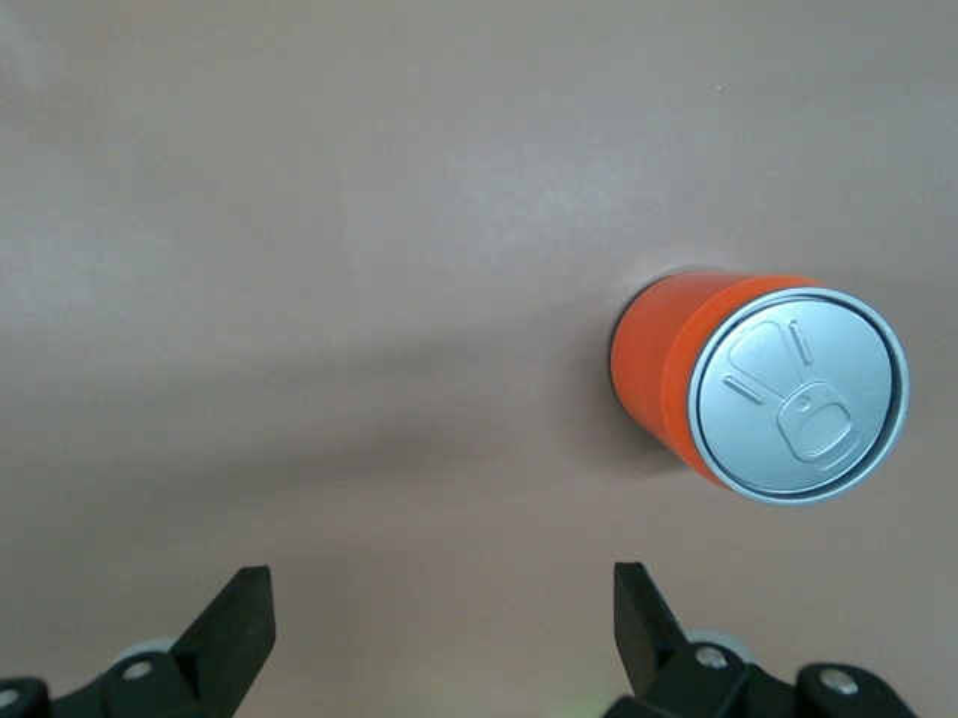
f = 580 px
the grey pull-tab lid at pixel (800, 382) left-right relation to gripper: right
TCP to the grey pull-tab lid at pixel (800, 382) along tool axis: 0.26m
